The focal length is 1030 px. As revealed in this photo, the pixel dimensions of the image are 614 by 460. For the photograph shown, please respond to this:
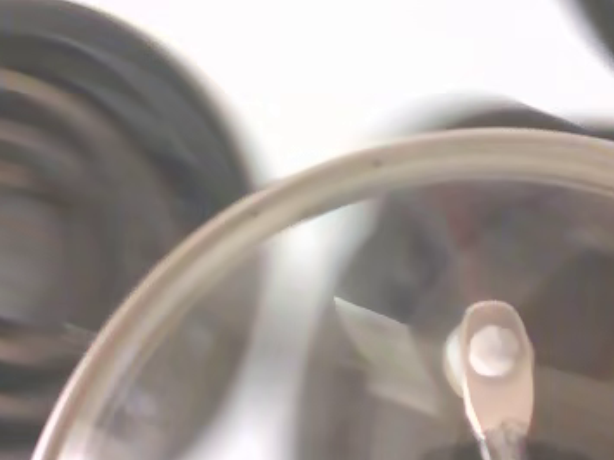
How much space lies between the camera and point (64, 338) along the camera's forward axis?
370mm

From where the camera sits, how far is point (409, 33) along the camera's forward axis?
40.2cm

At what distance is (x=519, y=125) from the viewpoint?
1.343ft

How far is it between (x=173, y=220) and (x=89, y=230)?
0.031m

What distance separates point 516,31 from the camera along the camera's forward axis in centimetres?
40.7

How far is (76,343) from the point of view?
371 mm

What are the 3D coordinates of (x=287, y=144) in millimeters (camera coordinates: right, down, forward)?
(-7, -33, 397)

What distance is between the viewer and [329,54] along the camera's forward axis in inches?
15.71

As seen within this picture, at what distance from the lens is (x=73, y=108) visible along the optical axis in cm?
37.5

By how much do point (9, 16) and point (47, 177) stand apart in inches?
2.45

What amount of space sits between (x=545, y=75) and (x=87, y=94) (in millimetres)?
178

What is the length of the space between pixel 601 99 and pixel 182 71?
6.49 inches

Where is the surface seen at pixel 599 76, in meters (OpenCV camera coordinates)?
(0.115, -0.061, 0.410)

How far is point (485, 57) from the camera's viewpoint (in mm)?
406

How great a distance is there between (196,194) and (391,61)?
9.3 cm

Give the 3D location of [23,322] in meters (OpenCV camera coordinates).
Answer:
(-0.101, 0.033, 0.371)

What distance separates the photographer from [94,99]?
378 millimetres

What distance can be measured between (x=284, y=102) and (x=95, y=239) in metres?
0.089
